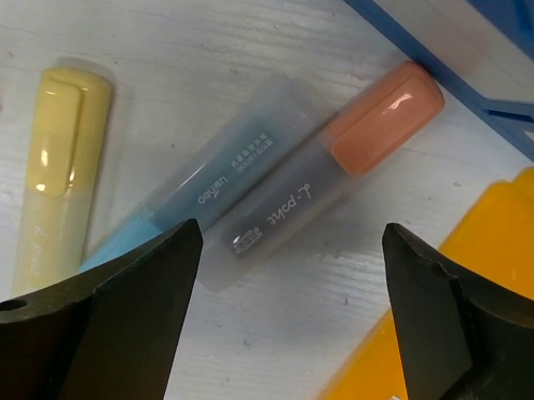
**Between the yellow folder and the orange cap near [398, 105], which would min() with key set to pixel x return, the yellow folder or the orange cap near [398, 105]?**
The orange cap.

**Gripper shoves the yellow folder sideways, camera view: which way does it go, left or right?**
Right.

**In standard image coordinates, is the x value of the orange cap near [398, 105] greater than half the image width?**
Yes.

